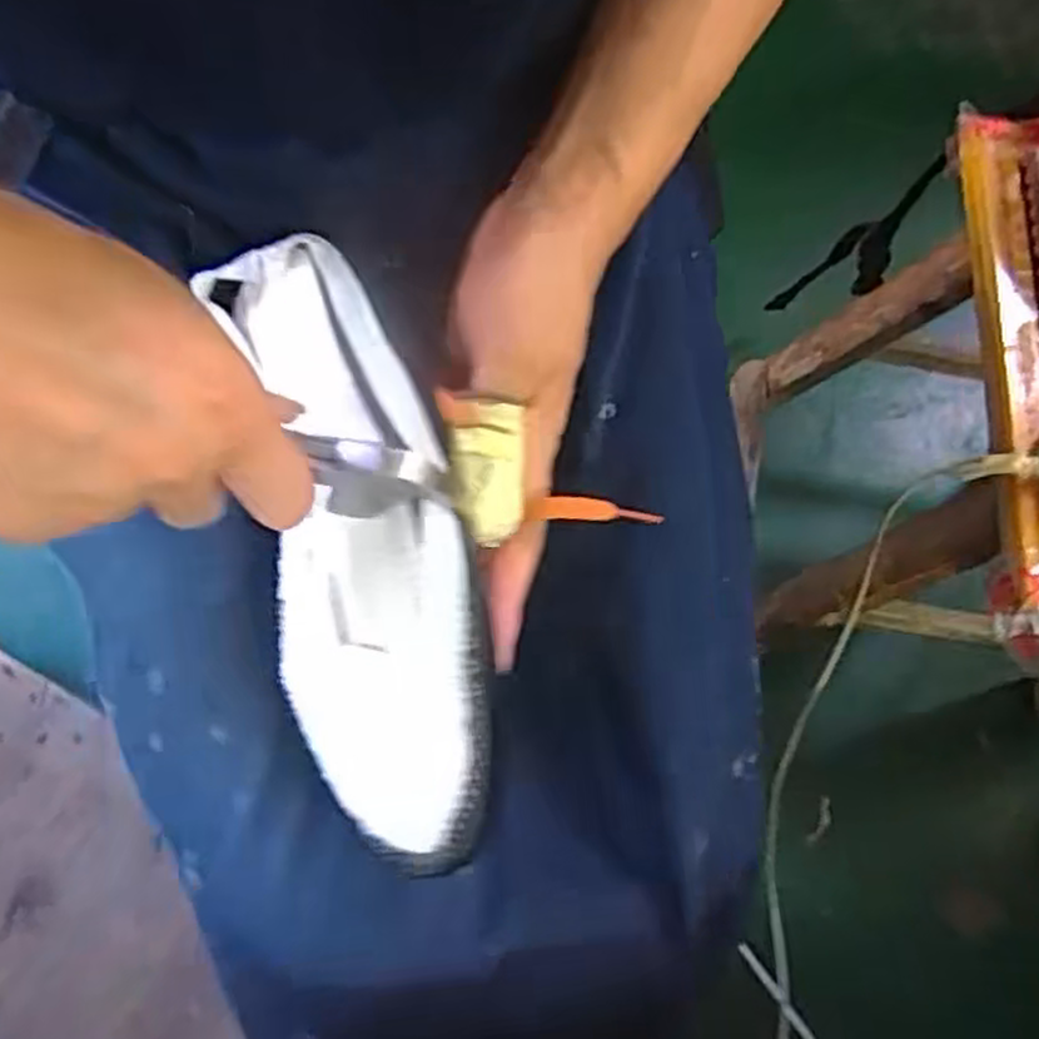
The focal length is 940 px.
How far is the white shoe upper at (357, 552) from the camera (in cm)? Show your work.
Edges: (296, 233), (441, 874)
Actual size ≈ 24.0 cm
Size in pixels = √((441 − 296)² + (874 − 233)²) = 657 px
Depth = focal length × actual size ÷ size in pixels = 940 × 24.0 ÷ 657 = 34.3 cm
